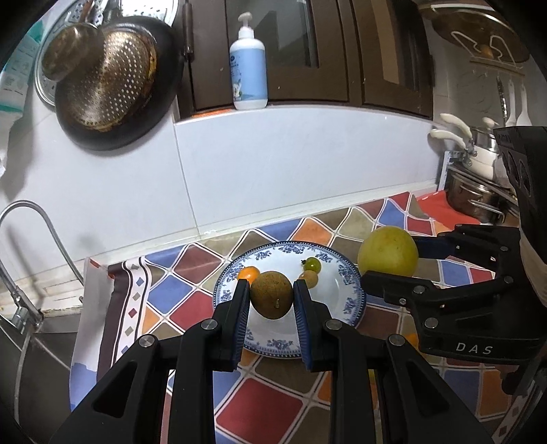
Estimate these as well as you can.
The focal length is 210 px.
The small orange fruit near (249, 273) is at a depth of 30 centimeters.
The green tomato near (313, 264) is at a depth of 32 centimeters.
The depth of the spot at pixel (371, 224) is 43 centimeters.
